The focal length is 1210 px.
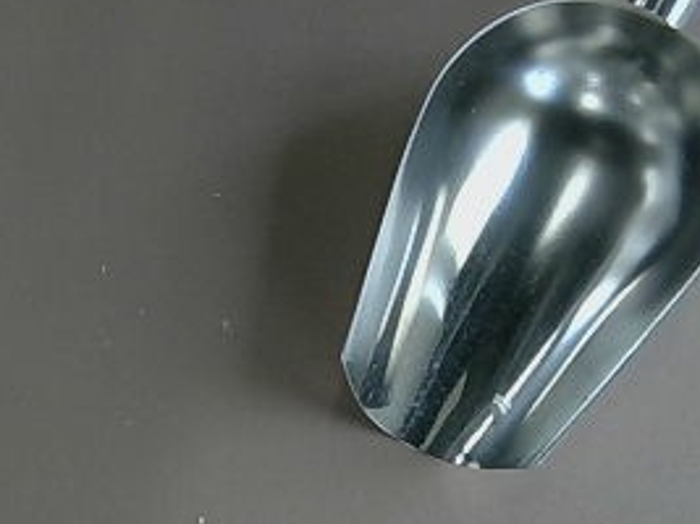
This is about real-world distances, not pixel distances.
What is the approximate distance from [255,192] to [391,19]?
0.239ft

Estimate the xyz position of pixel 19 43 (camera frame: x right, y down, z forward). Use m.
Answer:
(-0.108, -0.072, 0.401)

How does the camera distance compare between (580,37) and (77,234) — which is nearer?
(580,37)

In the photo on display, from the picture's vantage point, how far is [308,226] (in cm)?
39.6

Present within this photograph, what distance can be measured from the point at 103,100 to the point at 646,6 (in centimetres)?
17.3

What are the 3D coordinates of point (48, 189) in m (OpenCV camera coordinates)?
(-0.098, -0.023, 0.395)

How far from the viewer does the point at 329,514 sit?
1.264ft

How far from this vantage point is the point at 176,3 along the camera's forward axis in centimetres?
40.4

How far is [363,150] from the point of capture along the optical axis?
1.311 feet

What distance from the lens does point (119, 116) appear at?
399 mm

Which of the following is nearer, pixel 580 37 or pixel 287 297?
pixel 580 37

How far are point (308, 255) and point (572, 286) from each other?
0.085 m

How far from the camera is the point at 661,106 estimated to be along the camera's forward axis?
36.9 cm

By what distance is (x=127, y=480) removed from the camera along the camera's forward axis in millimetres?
385

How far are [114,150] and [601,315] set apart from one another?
165 mm

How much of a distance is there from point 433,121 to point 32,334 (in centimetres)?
14.5

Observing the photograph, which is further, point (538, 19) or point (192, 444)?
point (192, 444)

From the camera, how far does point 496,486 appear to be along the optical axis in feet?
1.274

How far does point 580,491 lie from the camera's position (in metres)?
0.389

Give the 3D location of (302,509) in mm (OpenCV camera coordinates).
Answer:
(-15, 80, 385)

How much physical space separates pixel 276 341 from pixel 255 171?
56 mm
